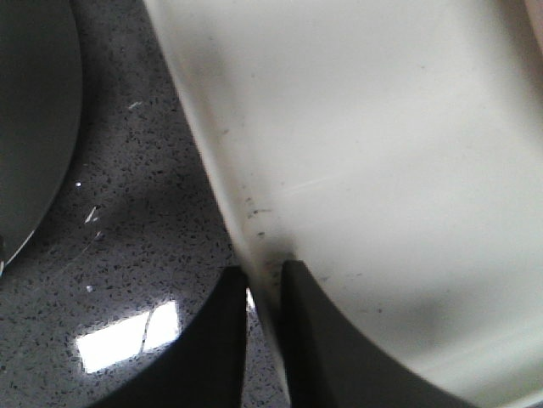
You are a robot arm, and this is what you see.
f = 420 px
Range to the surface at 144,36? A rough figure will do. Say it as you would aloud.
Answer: twenty-four centimetres
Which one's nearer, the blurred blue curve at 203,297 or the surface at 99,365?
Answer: blurred blue curve not found
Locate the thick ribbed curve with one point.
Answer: no thick ribbed curve visible
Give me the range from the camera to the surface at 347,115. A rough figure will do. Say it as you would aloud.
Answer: twelve centimetres
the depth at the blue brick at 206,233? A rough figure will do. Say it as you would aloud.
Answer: no blue brick visible
